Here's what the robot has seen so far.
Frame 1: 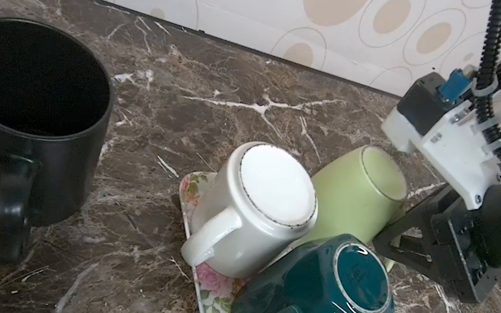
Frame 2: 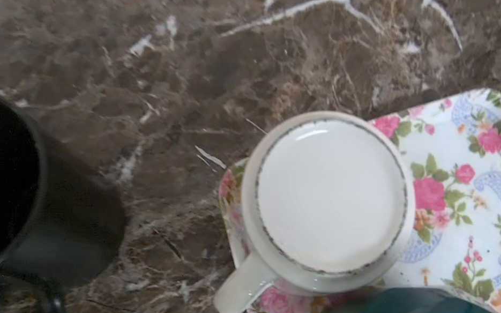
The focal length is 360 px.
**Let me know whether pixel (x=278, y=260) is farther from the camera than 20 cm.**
no

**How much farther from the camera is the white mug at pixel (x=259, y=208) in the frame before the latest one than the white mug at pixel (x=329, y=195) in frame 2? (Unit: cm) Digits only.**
8.9

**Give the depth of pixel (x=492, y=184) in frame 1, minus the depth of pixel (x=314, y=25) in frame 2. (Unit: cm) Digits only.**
-3.9

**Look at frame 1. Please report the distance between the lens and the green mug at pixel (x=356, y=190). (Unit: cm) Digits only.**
31.0

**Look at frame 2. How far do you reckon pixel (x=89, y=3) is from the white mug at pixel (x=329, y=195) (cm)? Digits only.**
25.1

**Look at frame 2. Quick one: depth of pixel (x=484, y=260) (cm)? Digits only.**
22.9

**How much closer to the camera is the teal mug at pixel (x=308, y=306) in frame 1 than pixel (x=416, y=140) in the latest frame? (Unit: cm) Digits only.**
5.0

